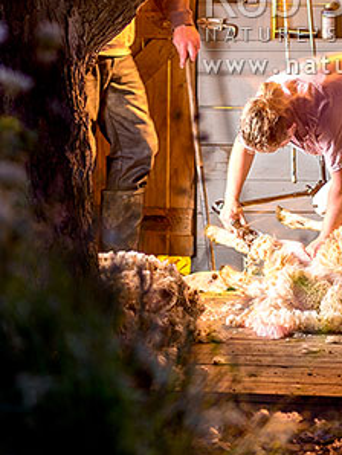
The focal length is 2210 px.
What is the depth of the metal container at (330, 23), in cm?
1510.2
